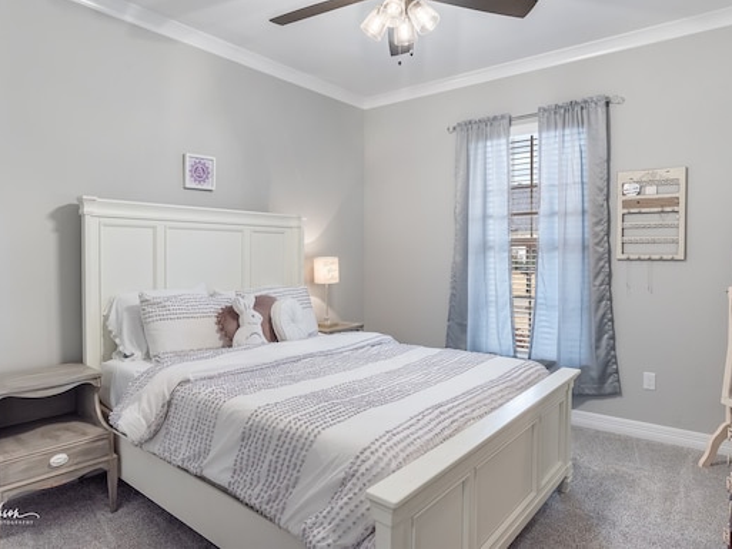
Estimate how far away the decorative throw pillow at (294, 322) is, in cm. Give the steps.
Edge pixels: (270, 318), (315, 318)
Real span: about 28.6 cm
Span in the image = 315 - 270 = 45 px
Focal length: about 480 px
Distance from the camera = focal length * real span / span in the image = 480 * 28.6 / 45 = 305.1 cm
